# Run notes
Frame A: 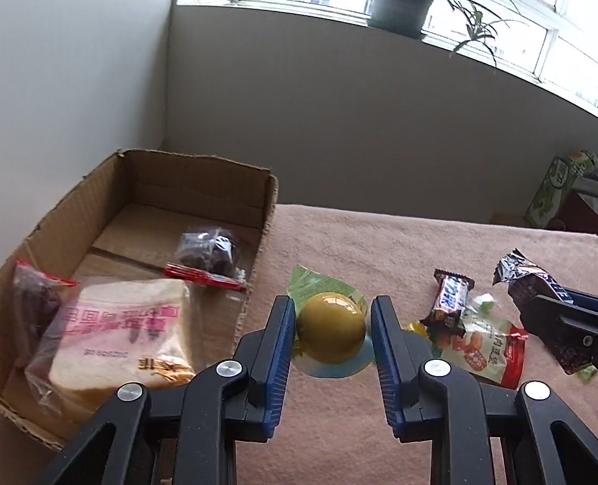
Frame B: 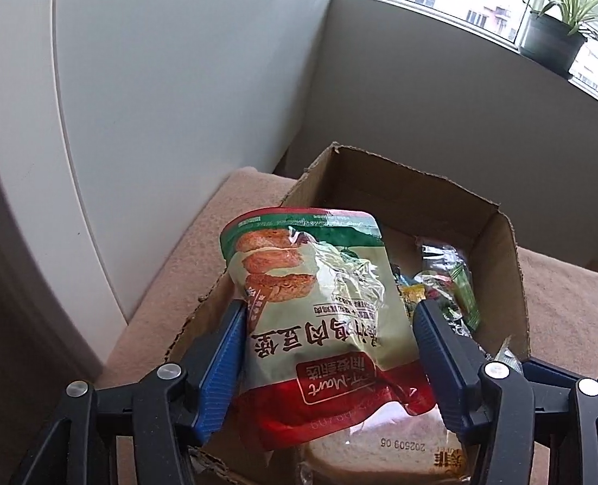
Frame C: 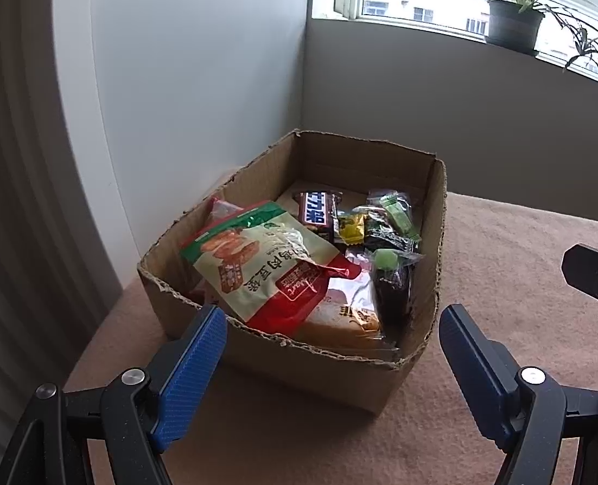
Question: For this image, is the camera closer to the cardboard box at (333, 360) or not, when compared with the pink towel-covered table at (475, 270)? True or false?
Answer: True

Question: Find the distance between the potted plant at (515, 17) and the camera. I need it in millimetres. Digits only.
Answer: 497

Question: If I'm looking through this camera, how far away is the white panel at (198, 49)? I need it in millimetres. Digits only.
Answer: 294

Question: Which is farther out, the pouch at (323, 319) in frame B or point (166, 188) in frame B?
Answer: point (166, 188) in frame B

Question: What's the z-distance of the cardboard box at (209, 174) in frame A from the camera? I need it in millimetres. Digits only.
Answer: 296

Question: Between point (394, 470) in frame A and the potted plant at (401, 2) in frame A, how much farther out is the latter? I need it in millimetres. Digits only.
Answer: 379

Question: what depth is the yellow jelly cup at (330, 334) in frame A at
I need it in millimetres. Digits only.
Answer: 109

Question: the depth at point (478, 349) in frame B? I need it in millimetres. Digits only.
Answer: 83

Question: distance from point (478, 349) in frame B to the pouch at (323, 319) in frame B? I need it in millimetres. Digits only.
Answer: 49

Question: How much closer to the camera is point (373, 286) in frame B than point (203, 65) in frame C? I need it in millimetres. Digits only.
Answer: 191

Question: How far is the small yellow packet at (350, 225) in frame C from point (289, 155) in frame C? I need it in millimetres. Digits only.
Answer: 143

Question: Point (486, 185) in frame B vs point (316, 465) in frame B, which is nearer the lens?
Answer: point (316, 465) in frame B

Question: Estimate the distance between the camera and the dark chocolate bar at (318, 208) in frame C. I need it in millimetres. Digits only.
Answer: 236

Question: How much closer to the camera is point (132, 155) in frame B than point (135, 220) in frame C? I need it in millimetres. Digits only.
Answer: 98

